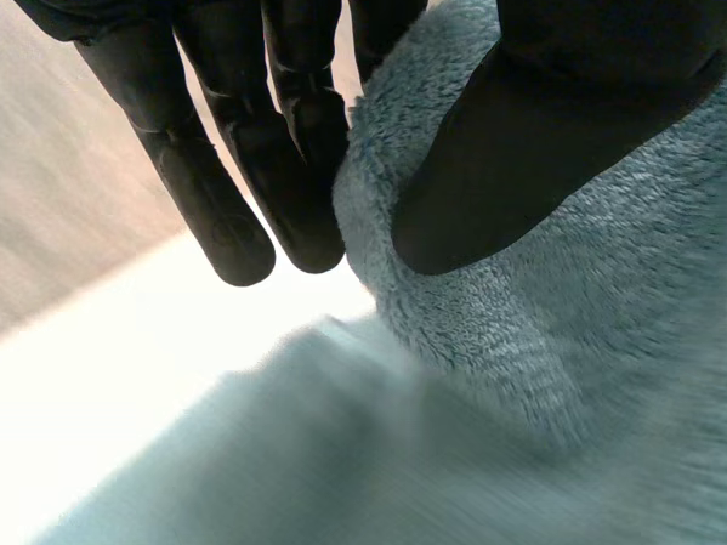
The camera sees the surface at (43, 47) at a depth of 55 cm.
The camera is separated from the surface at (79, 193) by 58 cm.
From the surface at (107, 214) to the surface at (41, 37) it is 21 cm.
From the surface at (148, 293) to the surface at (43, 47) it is 31 cm.
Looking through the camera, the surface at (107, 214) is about 61 cm away.
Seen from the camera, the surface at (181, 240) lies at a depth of 65 cm.
